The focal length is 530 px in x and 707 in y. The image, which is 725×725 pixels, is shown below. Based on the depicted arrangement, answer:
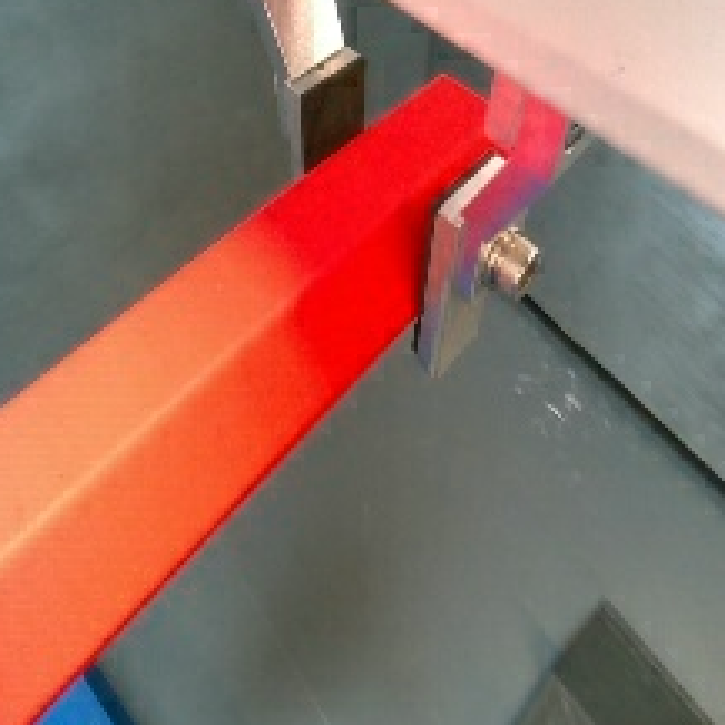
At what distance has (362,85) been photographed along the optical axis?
138mm

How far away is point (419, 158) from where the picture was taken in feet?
0.420

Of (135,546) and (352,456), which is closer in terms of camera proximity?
(135,546)

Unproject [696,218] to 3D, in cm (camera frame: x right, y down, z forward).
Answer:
(21.1, -6.8, 33.7)

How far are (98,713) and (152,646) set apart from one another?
60 mm

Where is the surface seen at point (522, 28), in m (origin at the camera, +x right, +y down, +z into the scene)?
(0.021, -0.032, 0.069)

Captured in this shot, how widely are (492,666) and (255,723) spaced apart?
0.127 m

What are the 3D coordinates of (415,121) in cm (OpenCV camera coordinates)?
(1.4, -4.6, 13.6)

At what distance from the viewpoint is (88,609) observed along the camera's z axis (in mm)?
87

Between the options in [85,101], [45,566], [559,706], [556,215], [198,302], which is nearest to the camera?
[45,566]

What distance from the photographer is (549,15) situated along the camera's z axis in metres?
0.066

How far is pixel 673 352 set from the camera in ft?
1.120

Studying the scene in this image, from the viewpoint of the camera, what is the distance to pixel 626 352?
0.355 meters

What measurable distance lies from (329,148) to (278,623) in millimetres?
212

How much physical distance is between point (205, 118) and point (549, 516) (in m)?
0.288

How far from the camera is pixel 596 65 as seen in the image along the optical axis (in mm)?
63

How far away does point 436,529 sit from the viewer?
31.3cm

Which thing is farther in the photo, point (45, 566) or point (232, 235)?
point (232, 235)

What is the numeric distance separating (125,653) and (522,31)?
0.959ft

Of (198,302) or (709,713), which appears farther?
(709,713)

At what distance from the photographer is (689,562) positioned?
31.1cm

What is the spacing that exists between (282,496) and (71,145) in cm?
19.8

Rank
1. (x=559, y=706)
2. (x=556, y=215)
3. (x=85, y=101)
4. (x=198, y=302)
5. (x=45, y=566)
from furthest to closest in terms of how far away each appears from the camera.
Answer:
1. (x=556, y=215)
2. (x=85, y=101)
3. (x=559, y=706)
4. (x=198, y=302)
5. (x=45, y=566)
